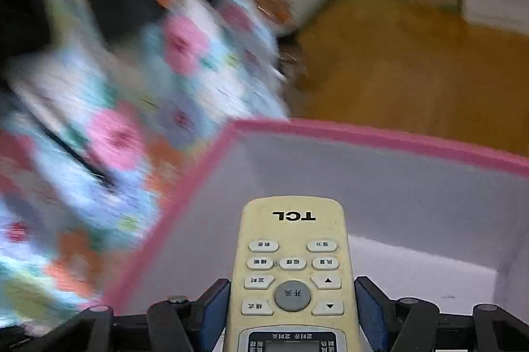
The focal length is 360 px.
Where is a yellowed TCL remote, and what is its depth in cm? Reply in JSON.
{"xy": [292, 296], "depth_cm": 12.2}
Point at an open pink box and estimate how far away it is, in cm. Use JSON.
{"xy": [391, 137], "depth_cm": 18.7}
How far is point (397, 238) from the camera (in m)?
0.256
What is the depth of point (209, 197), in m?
0.230
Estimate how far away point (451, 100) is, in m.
1.241
